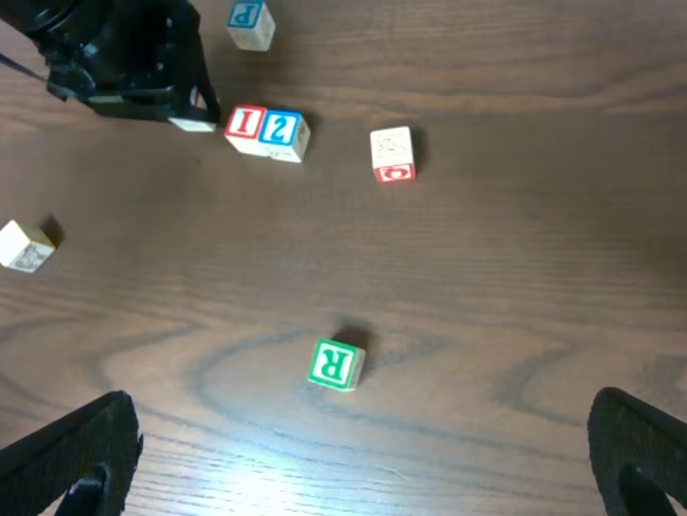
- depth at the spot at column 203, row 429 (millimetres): 355
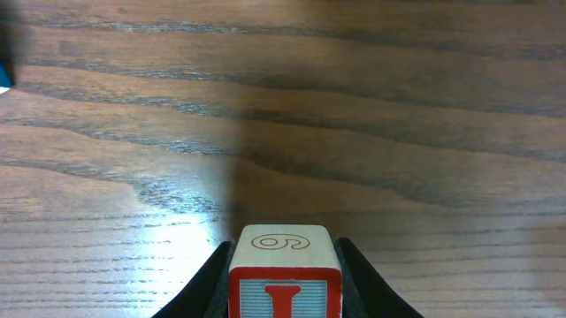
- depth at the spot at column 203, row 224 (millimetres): 103
